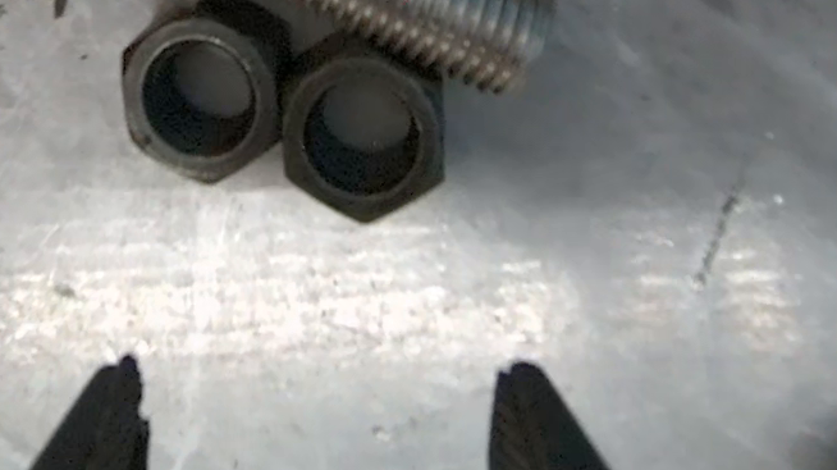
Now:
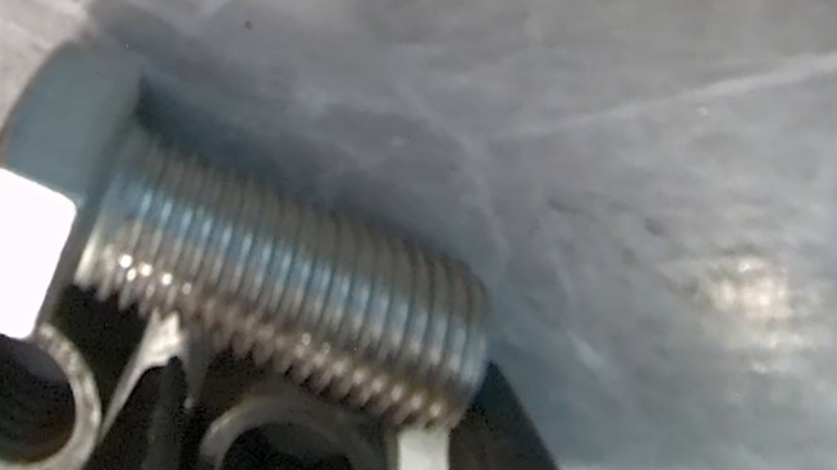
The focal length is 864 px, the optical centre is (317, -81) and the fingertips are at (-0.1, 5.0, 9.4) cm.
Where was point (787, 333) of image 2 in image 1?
[792, 35]
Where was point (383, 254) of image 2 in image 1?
out of view
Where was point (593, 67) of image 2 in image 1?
out of view
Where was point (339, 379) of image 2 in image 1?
[429, 48]
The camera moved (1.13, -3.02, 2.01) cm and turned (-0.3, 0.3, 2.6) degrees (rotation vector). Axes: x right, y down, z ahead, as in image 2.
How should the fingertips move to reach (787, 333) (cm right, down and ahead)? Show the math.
Same point in image 1: (792, 35)
Lens distortion: small
Corrected for the turn = (792, 35) rotated by (0.3, -0.3, -2.6) degrees = (790, 9)
Parallax in y = 9 - 333 = -324 px
Pixels from centre = 9 - (-81) = 90 px
Depth = (focal length * move down - pixels from centre * move ahead) / parallax = (864 * (-3.02) - 90 * 2.01) / (-324) = (-2609.28 - 180.9) / (-324) = -2790.18 / (-324) = 8.6 cm
Right of the camera: about 4.7 cm
Down from the camera: about 3.9 cm
Offset = (right, down, depth) - fingertips = (4.7, 3.9, 8.6) - (-0.1, 5.0, 9.4) = (4.8, -1.1, -0.8) cm
Between the fingers? maybe
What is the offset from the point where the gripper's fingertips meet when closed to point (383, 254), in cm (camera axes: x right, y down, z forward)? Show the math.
Same point in image 1: out of view, so can't triangulate
Depth by eye: about 8.5 cm
Right of the camera: about 0.6 cm
Down from the camera: about 3.1 cm
Offset = (right, down, depth) - fingertips = (0.6, 3.1, 8.5) - (-0.1, 5.0, 9.4) = (0.7, -1.9, -0.9) cm
Between the fingers? no
